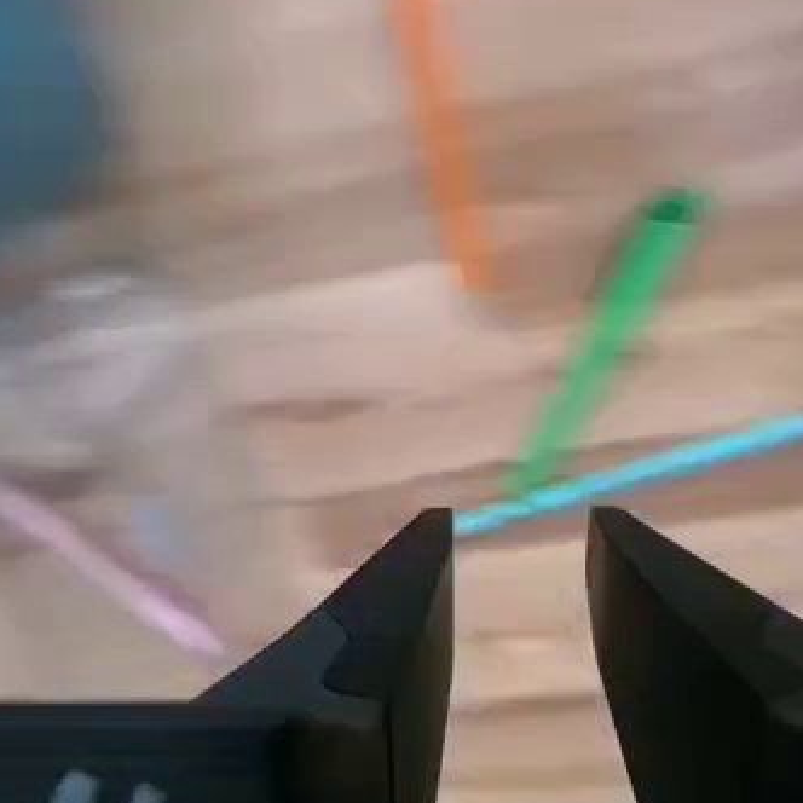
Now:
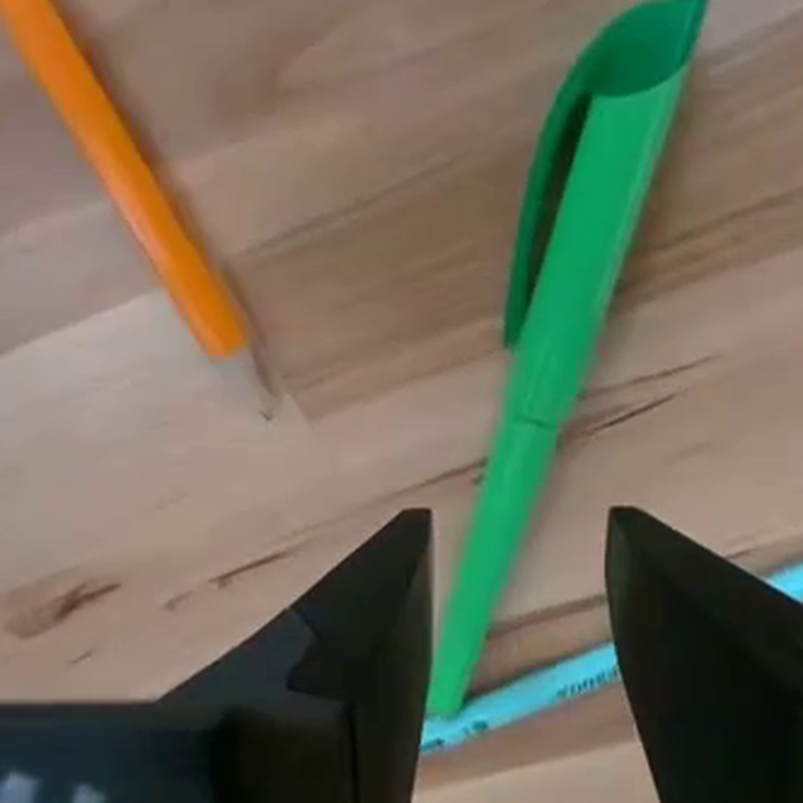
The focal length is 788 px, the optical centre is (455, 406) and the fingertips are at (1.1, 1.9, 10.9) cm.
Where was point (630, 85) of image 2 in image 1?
[669, 220]
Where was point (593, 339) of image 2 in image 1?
[626, 329]
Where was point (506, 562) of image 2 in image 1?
[576, 420]
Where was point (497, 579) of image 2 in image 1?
[568, 427]
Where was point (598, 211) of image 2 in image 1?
[651, 266]
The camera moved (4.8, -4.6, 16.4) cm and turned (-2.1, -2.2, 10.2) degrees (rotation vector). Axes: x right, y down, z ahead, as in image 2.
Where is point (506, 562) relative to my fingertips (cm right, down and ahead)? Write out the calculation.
Match in image 1: (576, 420)
Lens distortion: small
Without the rotation = (576, 420) rotated by (2.1, 2.2, -10.2) degrees = (605, 367)
Parallax in y = 367 − 562 = -195 px
Pixels from centre = 367 − 406 = -39 px
Depth = (focal length × move down − pixels from centre × move ahead) / parallax = (788 × (-4.6) − (-39) × 16.4) / (-195) = (-3624.8 − (-639.6)) / (-195) = -2985.2 / (-195) = 15.3 cm
Right of the camera = (x − centre x) × depth / focal length = (506 − 455) × 15.3 / 788 = 1.0 cm
Down from the camera = (y − centre y) × depth / focal length = (562 − 406) × 15.3 / 788 = 3.0 cm
Offset = (right, down, depth) − fingertips = (1.0, 3.0, 15.3) − (1.1, 1.9, 10.9) = (-0.1, 1.1, 4.4) cm
Would the fingertips close on that exact spot? no
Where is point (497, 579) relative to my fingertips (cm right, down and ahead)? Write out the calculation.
Match in image 1: (568, 427)
Lens distortion: small
Without the rotation = (568, 427) rotated by (2.1, 2.2, -10.2) degrees = (598, 375)
Parallax in y = 375 − 579 = -204 px
Pixels from centre = 375 − 406 = -31 px
Depth = (focal length × move down − pixels from centre × move ahead) / parallax = (788 × (-4.6) − (-31) × 16.4) / (-204) = (-3624.8 − (-508.4)) / (-204) = -3116.4 / (-204) = 15.3 cm
Right of the camera = (x − centre x) × depth / focal length = (497 − 455) × 15.3 / 788 = 0.8 cm
Down from the camera = (y − centre y) × depth / focal length = (579 − 406) × 15.3 / 788 = 3.4 cm
Offset = (right, down, depth) − fingertips = (0.8, 3.4, 15.3) − (1.1, 1.9, 10.9) = (-0.3, 1.5, 4.4) cm
Would the fingertips close on that exact spot? no
